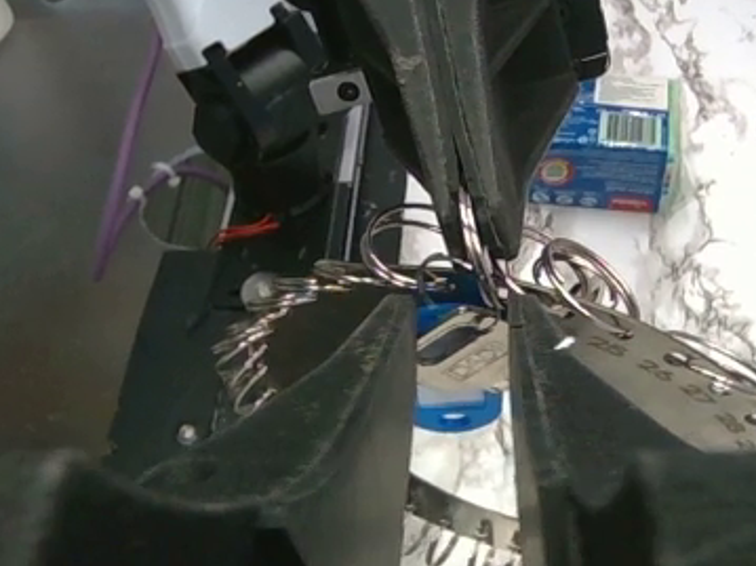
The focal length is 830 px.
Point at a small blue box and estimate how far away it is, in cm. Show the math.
Pixel: (611, 156)
Edges: (602, 206), (612, 74)
Span in pixels = sqrt((612 - 602)**2 + (206 - 74)**2) = 132 px
Real span ~ 9.0 cm
Distance from the camera = focal length * real span / span in pixels = 830 * 9.0 / 132 = 56.6 cm
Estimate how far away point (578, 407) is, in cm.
9.2
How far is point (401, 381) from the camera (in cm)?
12.3
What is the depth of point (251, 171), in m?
0.53
